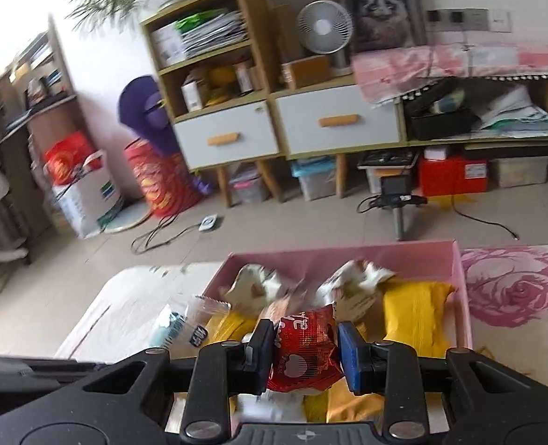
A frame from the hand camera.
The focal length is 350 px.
Which one is more in the foreground, the spot at x=305, y=74 or the spot at x=299, y=167?
The spot at x=305, y=74 and the spot at x=299, y=167 differ in depth, and the closer of them is the spot at x=305, y=74.
Quick one: depth of the spot at x=307, y=225? Roughly is fine.
The distance from the camera to the spot at x=307, y=225 is 112 cm.
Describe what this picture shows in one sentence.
A black gripper holds a shiny red packet over a pink bin of assorted packages, with a cabinet, shelves and other household items behind it in a tiled room.
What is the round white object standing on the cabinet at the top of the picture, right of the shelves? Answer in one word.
Fan
Let me know the depth of the red snack packet at x=304, y=352. Roughly is fine.
The red snack packet at x=304, y=352 has a depth from the camera of 12 cm.
What depth does the camera see the box at x=400, y=252 at? Roughly is fine.
Looking through the camera, the box at x=400, y=252 is about 33 cm away.
